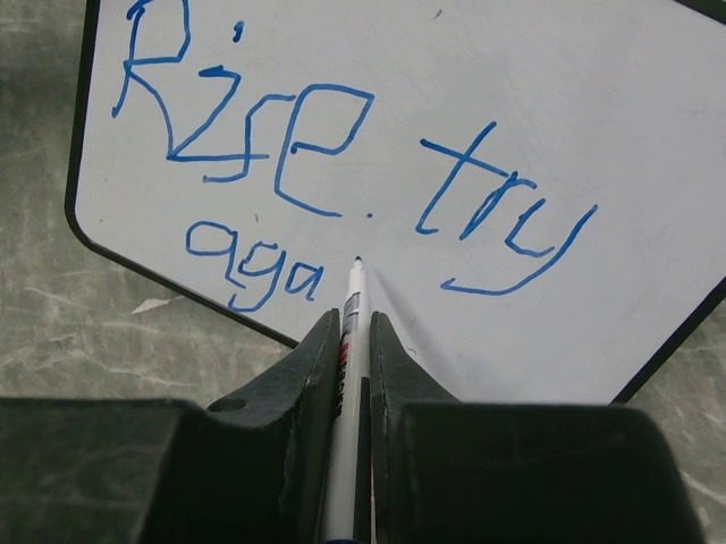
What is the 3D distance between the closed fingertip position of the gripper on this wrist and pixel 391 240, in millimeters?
66

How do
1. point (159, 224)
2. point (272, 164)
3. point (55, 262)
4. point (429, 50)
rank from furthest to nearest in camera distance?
point (55, 262)
point (159, 224)
point (272, 164)
point (429, 50)

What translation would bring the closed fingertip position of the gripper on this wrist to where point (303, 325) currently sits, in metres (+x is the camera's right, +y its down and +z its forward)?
(-0.031, 0.011, 0.083)

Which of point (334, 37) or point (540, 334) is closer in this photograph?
point (334, 37)

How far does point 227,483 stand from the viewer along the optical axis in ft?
0.15

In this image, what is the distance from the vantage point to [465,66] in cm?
17.4

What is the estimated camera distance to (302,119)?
19.3cm

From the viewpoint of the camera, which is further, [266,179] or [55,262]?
[55,262]

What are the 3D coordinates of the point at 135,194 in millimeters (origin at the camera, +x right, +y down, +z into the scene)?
(-118, -37, 221)

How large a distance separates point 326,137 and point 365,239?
0.05m

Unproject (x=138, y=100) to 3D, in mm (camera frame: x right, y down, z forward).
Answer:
(-107, -77, 202)

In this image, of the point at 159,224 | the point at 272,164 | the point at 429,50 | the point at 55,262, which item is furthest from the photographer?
the point at 55,262

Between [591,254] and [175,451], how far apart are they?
0.631 ft

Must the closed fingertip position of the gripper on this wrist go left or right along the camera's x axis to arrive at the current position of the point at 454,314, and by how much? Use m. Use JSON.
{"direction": "right", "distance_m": 0.045}

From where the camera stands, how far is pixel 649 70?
6.39 inches

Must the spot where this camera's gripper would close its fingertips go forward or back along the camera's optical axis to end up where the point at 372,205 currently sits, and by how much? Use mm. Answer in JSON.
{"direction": "forward", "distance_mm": 52}

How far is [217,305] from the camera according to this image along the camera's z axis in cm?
23.7

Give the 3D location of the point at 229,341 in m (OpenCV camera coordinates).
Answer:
(-0.088, 0.045, 0.275)

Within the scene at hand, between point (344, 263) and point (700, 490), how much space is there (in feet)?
0.73

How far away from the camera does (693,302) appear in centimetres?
18.9

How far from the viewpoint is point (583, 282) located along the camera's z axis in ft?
0.64

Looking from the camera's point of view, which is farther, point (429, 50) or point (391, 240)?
point (391, 240)

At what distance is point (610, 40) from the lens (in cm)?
16.1

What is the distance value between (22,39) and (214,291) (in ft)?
0.96

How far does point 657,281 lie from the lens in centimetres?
19.0

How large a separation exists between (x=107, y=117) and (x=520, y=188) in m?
0.19
